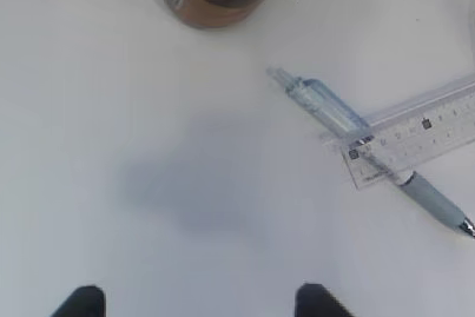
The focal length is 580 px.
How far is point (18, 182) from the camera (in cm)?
28.1
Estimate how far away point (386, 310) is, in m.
0.32
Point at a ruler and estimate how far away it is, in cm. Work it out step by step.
Location: (427, 127)
Opposite edges: (443, 91), (465, 144)
Apparent size = √((465 - 443)² + (144 - 91)²) = 57 px
True size ≈ 3.5 cm
Depth = focal length × true size / apparent size = 580 × 3.5 / 57 = 35.6 cm
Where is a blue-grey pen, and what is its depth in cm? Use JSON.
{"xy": [309, 93], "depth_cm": 31.6}
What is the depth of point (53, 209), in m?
0.28
